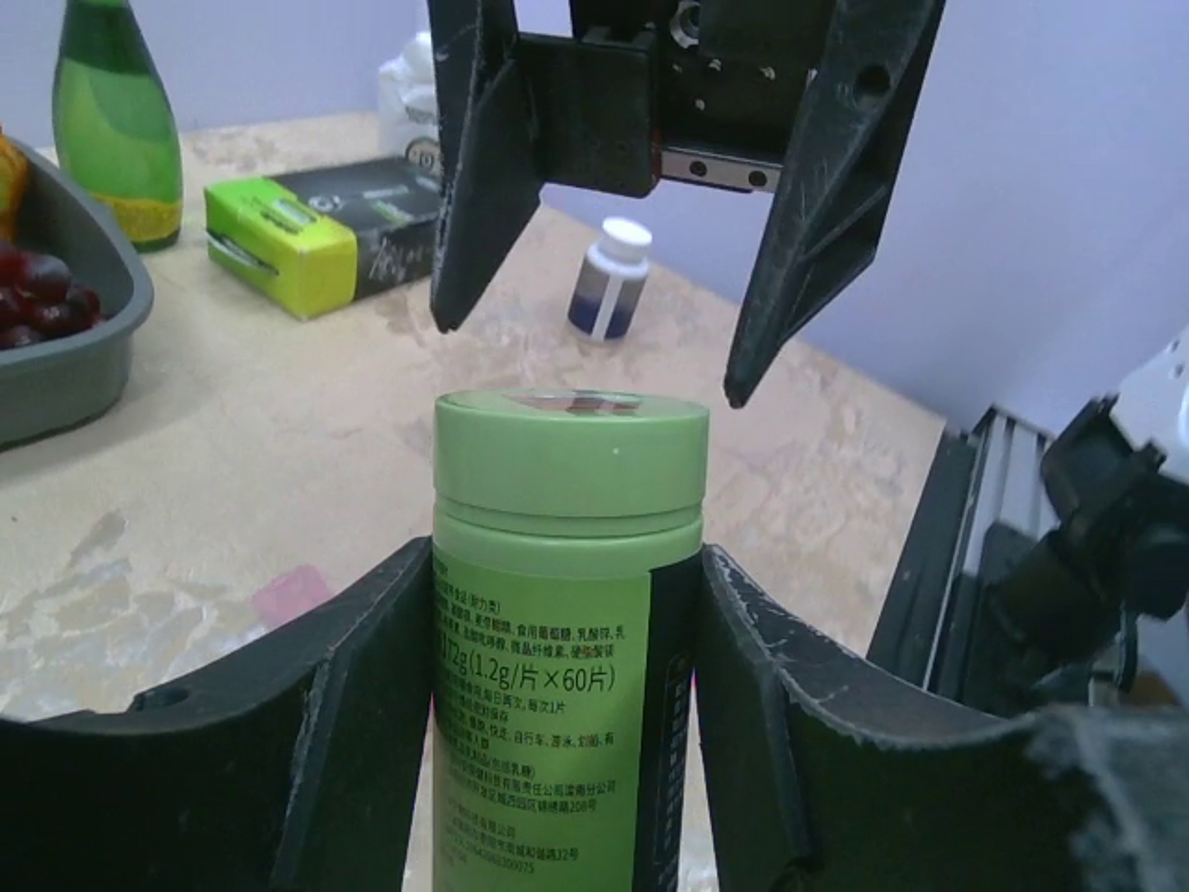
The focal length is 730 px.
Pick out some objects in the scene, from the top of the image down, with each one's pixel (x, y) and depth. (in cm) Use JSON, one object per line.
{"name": "green glass bottle", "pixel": [116, 134], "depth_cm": 44.2}
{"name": "green and black box", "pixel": [316, 242], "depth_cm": 46.7}
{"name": "red grape", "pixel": [13, 261], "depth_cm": 34.3}
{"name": "white plastic bottle", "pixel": [614, 274], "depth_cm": 53.4}
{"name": "red grape", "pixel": [45, 277], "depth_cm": 34.6}
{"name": "red grape", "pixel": [78, 294], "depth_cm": 36.8}
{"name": "red grape", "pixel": [12, 307], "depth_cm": 33.5}
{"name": "red grape", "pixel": [52, 320], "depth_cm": 34.8}
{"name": "red grape", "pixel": [17, 337], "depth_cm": 33.4}
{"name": "gray plastic basket", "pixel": [47, 387], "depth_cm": 32.8}
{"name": "pink object", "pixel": [300, 590], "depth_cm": 32.8}

